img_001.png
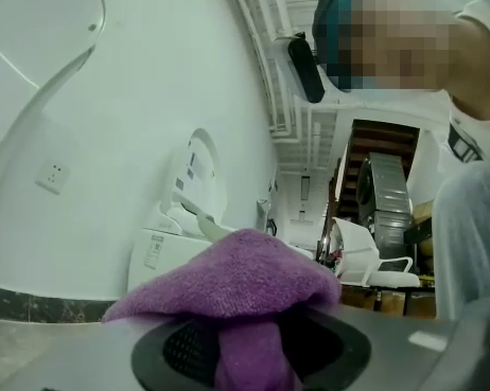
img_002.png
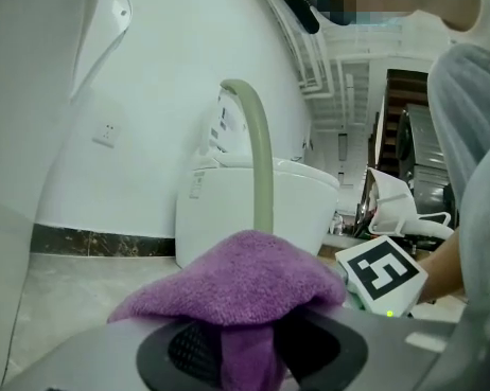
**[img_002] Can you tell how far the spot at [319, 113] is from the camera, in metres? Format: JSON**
{"estimate_m": 2.87}

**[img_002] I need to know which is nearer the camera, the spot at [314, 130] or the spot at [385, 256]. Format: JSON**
{"estimate": "spot at [385, 256]"}

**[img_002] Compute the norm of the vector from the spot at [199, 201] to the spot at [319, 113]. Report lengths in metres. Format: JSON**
{"estimate_m": 3.28}

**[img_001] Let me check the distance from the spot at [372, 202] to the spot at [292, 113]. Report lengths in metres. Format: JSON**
{"estimate_m": 1.68}

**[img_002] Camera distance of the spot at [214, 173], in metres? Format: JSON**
{"estimate_m": 0.54}

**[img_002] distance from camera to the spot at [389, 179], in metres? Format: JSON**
{"estimate_m": 1.05}

